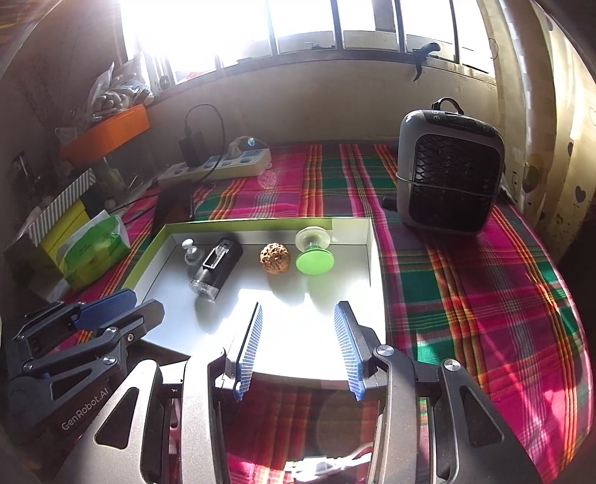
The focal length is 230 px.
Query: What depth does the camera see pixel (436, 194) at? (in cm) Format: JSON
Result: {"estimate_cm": 18.9}
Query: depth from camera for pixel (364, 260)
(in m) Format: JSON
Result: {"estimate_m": 0.211}
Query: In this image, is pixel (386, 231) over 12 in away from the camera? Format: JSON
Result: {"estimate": false}
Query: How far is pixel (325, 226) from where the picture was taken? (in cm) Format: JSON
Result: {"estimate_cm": 21.5}
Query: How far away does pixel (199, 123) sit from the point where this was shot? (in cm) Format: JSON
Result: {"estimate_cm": 46.5}
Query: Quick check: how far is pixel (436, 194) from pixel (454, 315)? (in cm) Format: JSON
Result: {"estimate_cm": 11.5}
